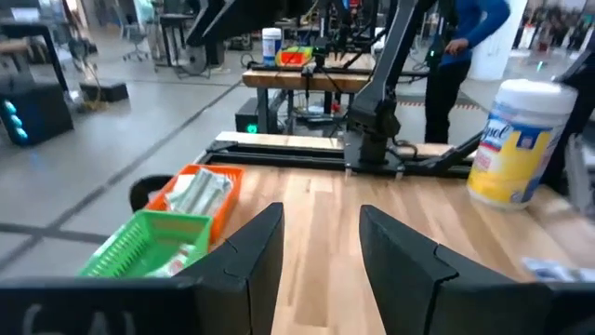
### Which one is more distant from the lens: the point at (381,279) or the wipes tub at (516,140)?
wipes tub at (516,140)

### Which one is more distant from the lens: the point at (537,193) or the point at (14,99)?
point at (14,99)

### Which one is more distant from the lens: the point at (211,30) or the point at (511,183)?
point at (511,183)

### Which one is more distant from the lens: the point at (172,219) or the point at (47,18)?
point at (47,18)

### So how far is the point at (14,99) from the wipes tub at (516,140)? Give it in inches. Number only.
137.2

